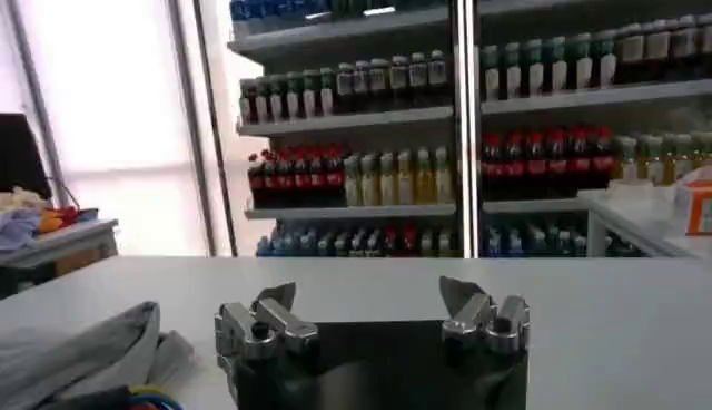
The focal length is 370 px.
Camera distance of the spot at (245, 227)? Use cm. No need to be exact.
235 centimetres.
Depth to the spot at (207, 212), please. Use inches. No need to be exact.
94 inches.
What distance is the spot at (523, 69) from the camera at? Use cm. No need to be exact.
129 centimetres.
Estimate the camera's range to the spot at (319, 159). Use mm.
1522 millimetres.
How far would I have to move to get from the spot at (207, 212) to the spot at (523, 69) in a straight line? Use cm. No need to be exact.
198 centimetres.
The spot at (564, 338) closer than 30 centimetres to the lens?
No.
